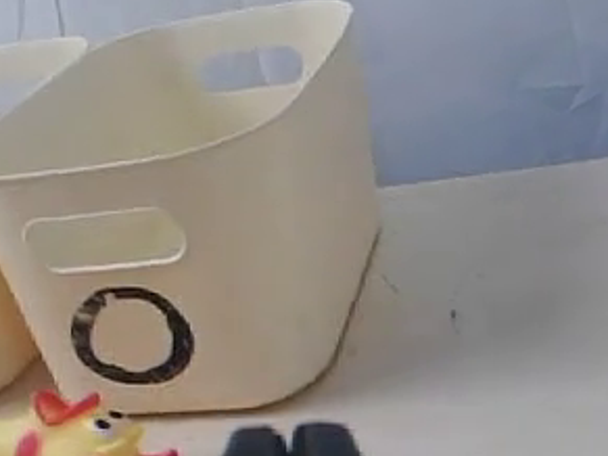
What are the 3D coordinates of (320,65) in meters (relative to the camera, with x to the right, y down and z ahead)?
(0.008, -0.080, 0.510)

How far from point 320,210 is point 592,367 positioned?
14.8 centimetres

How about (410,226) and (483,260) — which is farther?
(410,226)

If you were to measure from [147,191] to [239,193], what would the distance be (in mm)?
40

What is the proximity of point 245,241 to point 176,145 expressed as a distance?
0.253 m

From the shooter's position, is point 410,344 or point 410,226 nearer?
point 410,344

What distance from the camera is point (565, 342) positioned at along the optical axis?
0.506m

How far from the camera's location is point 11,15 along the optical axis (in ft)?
2.890

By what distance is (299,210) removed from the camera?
483 mm

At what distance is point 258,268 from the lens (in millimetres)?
468

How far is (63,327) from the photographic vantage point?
50.0 centimetres

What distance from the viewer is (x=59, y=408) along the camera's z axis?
1.510ft

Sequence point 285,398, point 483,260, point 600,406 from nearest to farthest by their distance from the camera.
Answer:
point 600,406 → point 285,398 → point 483,260

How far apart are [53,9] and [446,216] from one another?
407mm

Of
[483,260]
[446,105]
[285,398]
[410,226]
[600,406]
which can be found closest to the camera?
[600,406]

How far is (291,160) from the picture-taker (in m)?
0.473

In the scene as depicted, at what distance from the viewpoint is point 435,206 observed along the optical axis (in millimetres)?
677

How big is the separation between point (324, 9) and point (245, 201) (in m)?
0.220

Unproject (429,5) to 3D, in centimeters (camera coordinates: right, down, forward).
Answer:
(9.6, -17.1, 79.3)

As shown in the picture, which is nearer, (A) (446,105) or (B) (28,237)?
(B) (28,237)

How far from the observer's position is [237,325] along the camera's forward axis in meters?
0.479

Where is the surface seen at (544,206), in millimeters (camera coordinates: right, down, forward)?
(150, -14, 644)

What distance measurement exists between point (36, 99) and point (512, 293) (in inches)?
11.38
